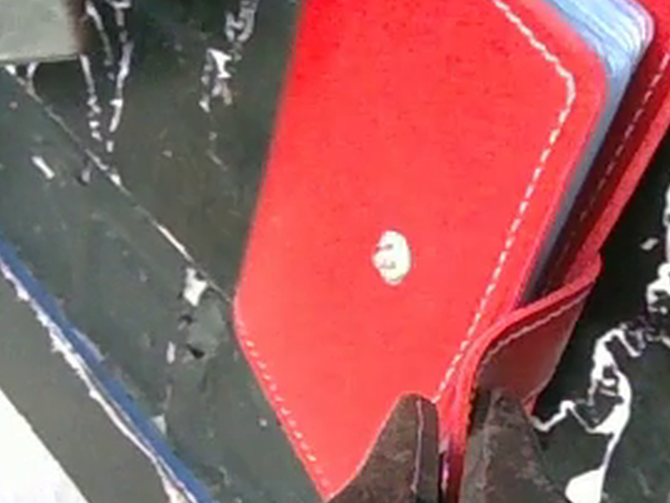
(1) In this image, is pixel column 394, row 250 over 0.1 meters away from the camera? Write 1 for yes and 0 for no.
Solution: 1
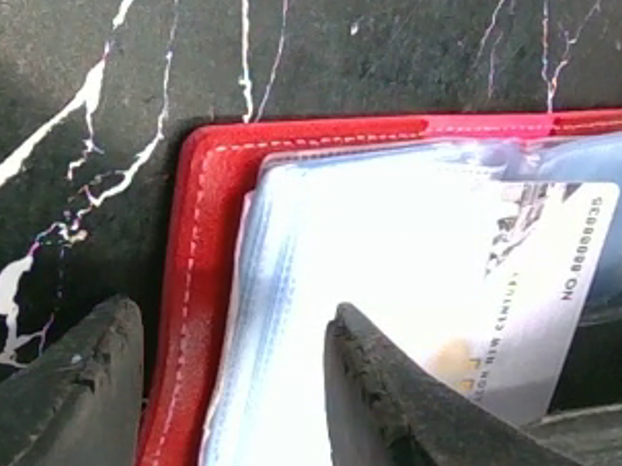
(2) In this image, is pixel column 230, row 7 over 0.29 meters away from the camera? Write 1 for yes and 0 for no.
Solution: 0
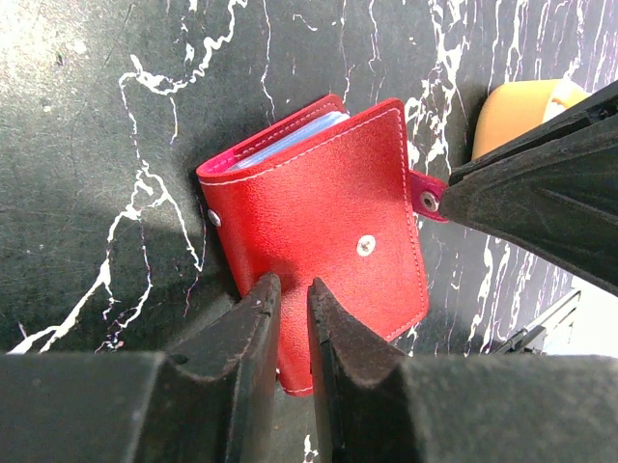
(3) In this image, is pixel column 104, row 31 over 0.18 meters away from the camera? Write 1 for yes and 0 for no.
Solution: 0
